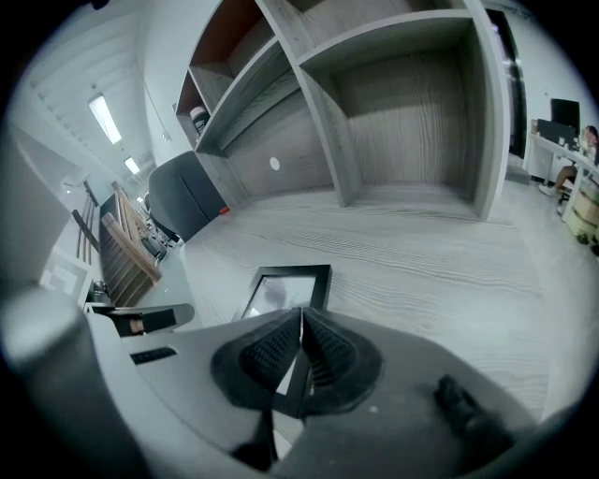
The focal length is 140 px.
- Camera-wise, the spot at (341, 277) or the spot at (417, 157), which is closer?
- The spot at (341, 277)
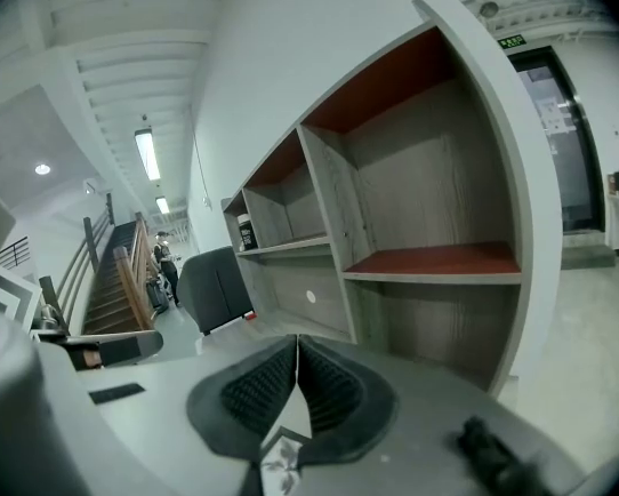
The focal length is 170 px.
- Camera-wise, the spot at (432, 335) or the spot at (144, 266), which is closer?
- The spot at (432, 335)
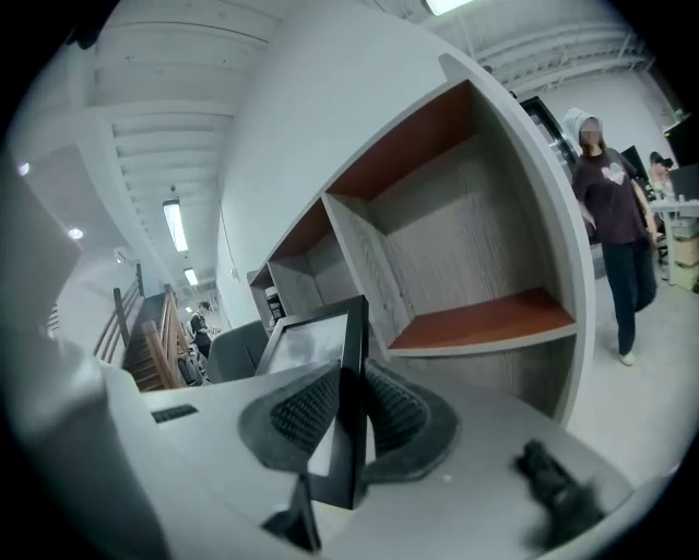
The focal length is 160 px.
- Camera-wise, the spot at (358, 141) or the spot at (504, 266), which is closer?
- The spot at (504, 266)
